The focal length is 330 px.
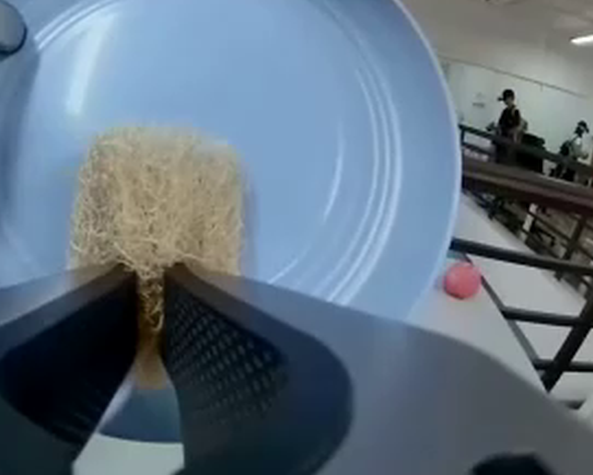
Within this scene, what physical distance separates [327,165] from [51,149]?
0.143m

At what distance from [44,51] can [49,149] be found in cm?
5.9

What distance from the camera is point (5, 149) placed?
0.126m

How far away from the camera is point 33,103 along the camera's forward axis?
0.425ft

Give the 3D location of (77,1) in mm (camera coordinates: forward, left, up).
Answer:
(123, 116, 128)

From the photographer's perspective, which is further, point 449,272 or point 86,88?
point 449,272

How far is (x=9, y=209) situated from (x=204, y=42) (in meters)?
0.143

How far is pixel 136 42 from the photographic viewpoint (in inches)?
5.80

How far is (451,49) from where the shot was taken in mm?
5644

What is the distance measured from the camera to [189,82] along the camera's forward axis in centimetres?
15.9

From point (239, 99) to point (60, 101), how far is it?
4.02 inches

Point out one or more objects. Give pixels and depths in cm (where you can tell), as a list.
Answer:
- plate (289,77): 16.4 cm
- sponge (154,202)

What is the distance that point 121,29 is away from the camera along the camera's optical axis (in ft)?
0.465

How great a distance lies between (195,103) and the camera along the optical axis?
162mm

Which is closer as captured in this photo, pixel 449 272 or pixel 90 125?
pixel 90 125

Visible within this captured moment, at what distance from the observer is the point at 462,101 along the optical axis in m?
5.991

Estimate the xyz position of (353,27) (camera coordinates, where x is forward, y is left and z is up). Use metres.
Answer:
(0.158, -0.037, 0.104)
